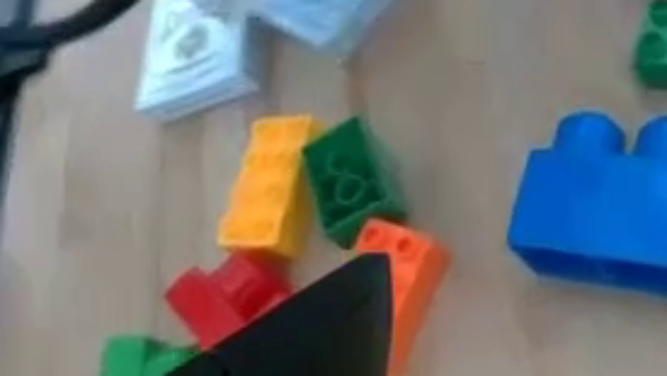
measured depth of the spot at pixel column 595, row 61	31.4 cm
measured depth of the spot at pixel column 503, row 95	33.2 cm
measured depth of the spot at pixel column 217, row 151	41.3 cm
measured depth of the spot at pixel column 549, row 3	34.1 cm
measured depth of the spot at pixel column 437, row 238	31.9 cm
